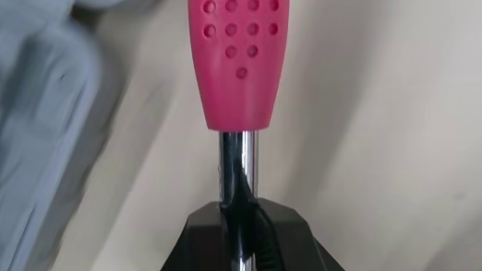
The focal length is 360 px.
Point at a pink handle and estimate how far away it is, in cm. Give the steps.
Location: (236, 39)
Endpoints: (191, 44), (285, 44)
Span in pixels = 285 - 191 = 94 px
Real span ≈ 2.1 cm
Depth = focal length × real span / span in pixels = 360 × 2.1 / 94 = 8.0 cm
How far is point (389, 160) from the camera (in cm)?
10.8
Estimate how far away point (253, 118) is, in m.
0.084
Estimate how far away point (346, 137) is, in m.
0.110
